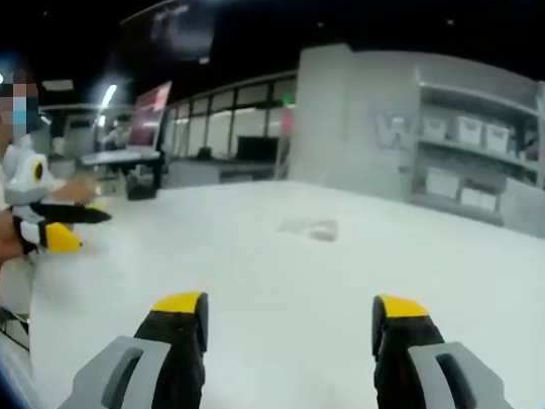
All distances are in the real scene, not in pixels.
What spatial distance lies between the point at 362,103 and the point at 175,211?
3.45 metres

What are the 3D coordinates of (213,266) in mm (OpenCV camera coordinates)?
(-83, 86, 282)

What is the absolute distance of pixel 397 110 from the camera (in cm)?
268.7

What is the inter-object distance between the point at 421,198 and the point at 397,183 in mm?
515

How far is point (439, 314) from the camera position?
0.572ft

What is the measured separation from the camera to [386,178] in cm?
291.3

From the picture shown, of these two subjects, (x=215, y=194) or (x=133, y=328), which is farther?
(x=215, y=194)

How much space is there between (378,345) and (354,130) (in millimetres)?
3562

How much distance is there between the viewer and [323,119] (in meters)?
3.38

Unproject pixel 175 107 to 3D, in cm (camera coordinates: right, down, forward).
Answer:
(-270.8, -262.2, 499.4)

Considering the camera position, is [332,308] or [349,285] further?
[349,285]

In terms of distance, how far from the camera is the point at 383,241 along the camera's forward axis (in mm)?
418

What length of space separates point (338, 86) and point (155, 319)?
3882 mm

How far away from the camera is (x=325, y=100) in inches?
130.32

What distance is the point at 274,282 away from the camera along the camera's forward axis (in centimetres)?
26.0

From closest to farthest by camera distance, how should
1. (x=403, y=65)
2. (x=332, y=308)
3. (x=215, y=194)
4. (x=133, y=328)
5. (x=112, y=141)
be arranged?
(x=133, y=328), (x=332, y=308), (x=215, y=194), (x=403, y=65), (x=112, y=141)

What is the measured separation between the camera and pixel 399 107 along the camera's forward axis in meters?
2.66
